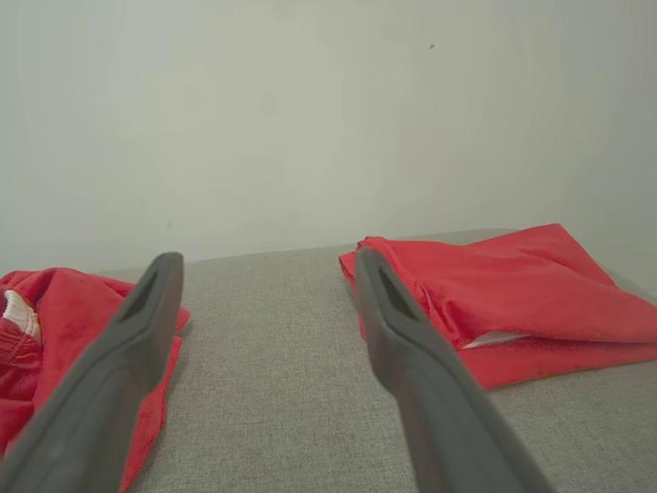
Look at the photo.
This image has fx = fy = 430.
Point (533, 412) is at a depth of 10 inches.
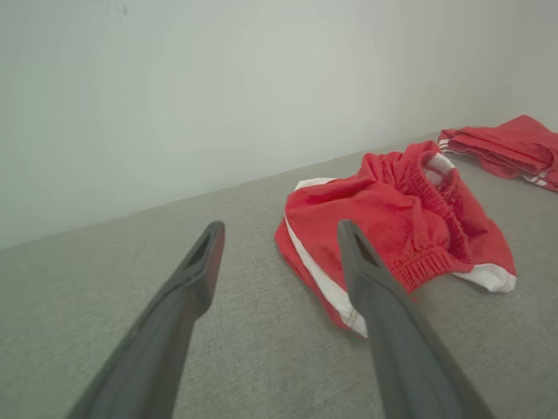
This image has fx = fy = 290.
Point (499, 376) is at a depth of 7 inches.
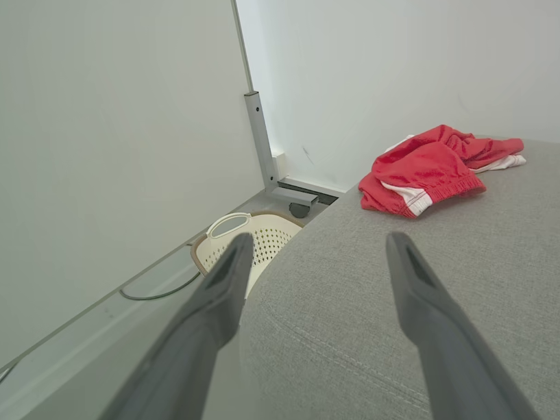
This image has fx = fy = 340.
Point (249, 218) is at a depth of 33 inches.
